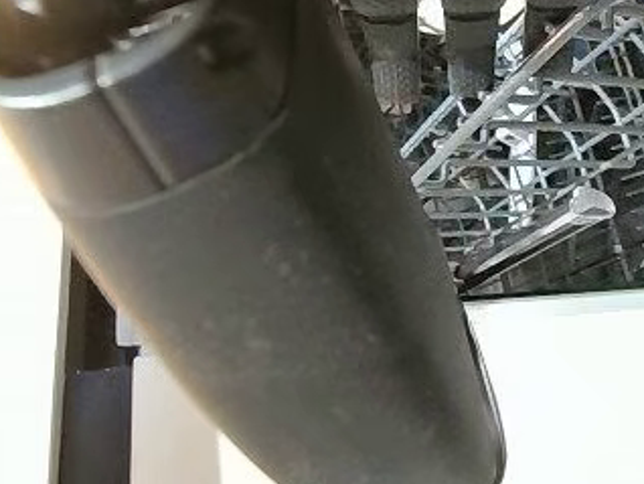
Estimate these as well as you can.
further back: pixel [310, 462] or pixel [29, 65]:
pixel [310, 462]
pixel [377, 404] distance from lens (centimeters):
7.1
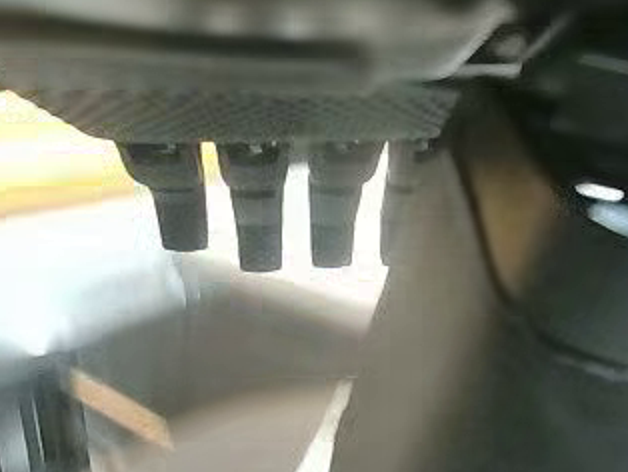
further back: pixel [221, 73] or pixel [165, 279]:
pixel [165, 279]
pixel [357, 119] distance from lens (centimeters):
7.8
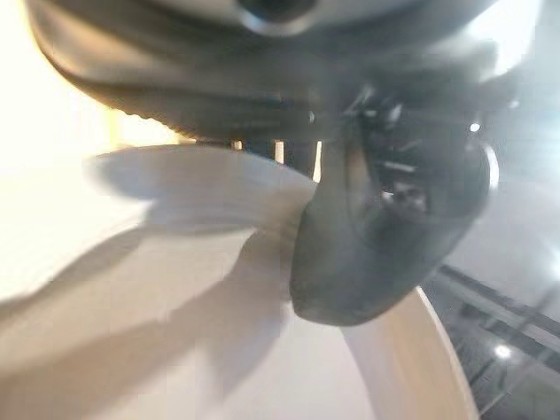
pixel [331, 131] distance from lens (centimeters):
6.5
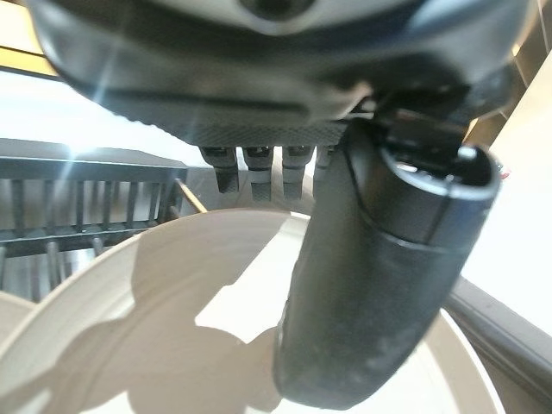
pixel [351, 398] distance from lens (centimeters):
7.2
